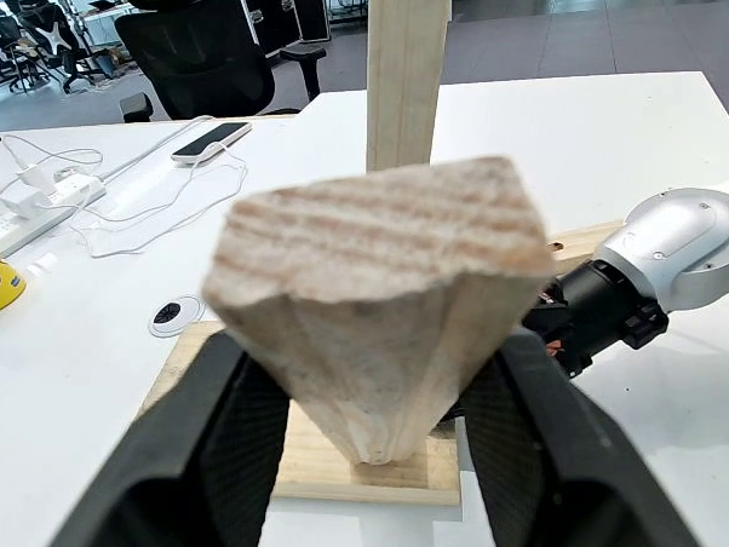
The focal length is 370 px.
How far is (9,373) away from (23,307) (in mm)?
89

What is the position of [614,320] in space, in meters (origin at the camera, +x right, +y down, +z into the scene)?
(0.130, 0.024, 0.188)

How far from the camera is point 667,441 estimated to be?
0.678 ft

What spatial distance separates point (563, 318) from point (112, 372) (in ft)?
1.066

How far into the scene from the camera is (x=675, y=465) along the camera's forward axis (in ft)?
0.646

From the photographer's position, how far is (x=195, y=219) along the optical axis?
438mm

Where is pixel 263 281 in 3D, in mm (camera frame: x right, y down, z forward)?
(-15, 1, 55)

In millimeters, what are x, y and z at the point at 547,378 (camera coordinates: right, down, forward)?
(31, 18, 61)

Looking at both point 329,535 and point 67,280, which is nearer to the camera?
point 329,535

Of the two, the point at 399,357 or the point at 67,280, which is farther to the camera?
the point at 67,280

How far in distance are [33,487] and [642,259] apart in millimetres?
388

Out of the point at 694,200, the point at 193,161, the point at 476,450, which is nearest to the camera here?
the point at 476,450

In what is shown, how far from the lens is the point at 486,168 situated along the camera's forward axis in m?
0.061

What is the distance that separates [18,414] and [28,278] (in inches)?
7.46

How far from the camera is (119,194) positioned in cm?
50.5

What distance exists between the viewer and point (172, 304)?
1.098ft

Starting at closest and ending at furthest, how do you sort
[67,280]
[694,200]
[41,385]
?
[694,200] → [41,385] → [67,280]

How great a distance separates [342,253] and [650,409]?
0.851ft

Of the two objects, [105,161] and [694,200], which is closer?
[694,200]

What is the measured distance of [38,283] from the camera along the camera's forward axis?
1.284 feet

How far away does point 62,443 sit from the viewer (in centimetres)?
25.1

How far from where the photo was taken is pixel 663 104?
19.34 inches

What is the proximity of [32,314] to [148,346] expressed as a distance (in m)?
0.153
